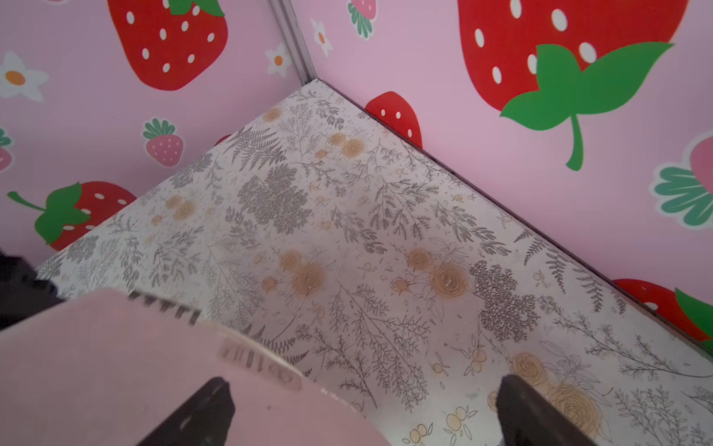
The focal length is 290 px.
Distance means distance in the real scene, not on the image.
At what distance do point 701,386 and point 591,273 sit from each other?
0.109 metres

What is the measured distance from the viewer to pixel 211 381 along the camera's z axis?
0.090 m

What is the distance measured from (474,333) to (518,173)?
173mm

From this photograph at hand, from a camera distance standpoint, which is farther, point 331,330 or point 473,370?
point 331,330

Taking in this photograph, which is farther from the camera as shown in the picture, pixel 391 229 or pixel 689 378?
pixel 391 229

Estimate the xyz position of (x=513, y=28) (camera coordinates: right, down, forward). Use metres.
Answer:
(0.135, -0.154, 0.250)

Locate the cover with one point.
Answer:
(86, 402)

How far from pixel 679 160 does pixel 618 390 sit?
0.180m

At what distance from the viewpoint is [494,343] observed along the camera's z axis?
28.7 cm

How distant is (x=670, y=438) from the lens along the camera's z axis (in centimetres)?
22.1

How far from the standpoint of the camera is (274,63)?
0.630m

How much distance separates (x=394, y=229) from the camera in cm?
38.6

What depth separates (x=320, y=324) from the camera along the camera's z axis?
342 millimetres

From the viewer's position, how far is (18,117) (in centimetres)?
46.0

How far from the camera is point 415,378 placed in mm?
288

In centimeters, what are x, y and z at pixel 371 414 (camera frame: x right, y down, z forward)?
(1.4, 17.4, 28.1)

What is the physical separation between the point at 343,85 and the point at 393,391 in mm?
504

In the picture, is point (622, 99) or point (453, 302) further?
point (453, 302)
